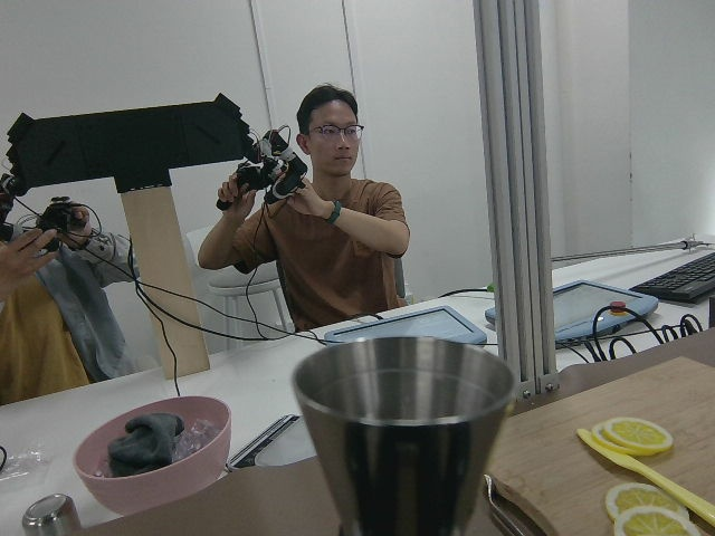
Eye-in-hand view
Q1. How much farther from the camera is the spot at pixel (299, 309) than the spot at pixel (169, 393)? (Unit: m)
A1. 0.63m.

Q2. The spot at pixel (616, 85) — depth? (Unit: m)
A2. The camera is 2.24m from the spot at pixel (616, 85).

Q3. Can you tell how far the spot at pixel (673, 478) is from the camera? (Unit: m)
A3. It's roughly 0.43m from the lens.

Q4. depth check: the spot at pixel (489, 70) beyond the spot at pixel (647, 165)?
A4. No.

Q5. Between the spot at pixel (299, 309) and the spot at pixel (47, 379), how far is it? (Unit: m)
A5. approx 0.70m

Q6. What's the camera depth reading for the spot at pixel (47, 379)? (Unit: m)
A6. Its depth is about 1.29m.

